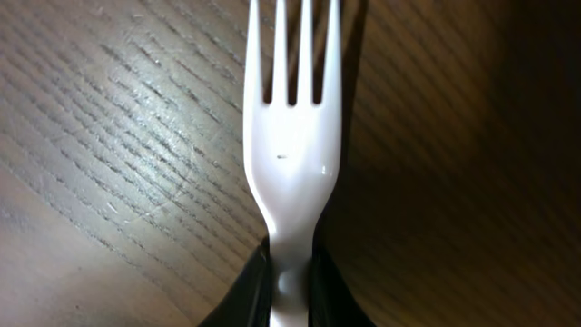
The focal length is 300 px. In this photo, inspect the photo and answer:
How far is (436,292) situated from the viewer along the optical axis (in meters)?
0.099

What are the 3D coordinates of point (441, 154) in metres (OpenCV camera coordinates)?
(0.042, -0.002, 0.081)

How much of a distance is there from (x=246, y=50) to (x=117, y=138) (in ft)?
0.155

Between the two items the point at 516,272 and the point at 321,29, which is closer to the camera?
the point at 321,29

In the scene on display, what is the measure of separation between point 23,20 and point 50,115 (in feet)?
0.083

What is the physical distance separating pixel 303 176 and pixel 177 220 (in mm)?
46

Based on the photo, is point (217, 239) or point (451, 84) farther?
point (217, 239)

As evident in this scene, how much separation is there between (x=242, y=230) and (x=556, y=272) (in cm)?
10.1

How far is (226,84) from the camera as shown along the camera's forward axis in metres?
0.079

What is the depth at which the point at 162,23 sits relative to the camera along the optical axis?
74 millimetres

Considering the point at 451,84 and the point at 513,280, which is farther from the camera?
the point at 513,280

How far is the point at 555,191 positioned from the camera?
8.2 centimetres

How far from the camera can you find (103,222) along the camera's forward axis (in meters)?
0.100

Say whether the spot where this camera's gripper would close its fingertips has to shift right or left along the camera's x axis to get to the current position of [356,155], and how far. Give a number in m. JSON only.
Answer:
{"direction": "right", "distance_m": 0.019}

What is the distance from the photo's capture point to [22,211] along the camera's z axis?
0.101 m

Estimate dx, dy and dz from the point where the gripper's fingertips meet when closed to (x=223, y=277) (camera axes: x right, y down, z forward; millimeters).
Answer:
(-23, 6, 10)

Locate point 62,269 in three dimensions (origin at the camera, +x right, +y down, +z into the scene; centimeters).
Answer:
(-8.5, 4.0, 11.0)

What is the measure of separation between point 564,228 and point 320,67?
8.6cm

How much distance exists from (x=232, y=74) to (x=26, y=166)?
76 millimetres

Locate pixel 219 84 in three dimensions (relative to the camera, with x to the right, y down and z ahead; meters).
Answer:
(-0.018, -0.021, 0.079)

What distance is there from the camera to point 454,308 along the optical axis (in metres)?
0.101

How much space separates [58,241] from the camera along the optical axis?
4.14 inches

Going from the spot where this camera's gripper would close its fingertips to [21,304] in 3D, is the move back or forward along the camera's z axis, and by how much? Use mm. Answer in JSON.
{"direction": "forward", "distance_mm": 25}

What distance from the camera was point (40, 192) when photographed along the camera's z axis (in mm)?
97

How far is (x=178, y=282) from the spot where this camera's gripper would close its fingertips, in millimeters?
43
